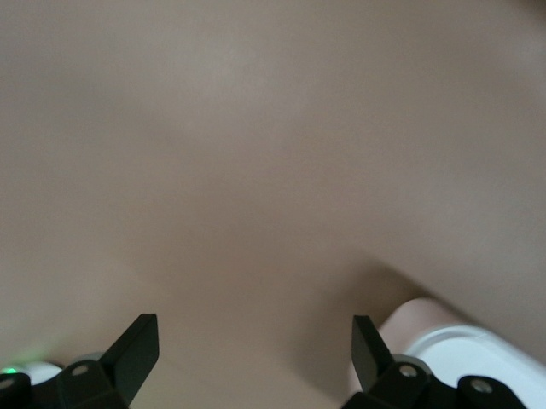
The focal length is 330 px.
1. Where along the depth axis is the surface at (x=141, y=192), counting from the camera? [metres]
0.553
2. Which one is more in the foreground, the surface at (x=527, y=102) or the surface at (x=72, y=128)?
surface at (x=527, y=102)
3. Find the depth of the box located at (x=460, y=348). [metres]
0.380
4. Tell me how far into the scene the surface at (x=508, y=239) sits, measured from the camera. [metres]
0.504
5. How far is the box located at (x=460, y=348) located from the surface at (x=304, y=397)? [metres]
0.317
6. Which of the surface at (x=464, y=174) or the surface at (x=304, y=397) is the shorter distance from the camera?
surface at (x=464, y=174)
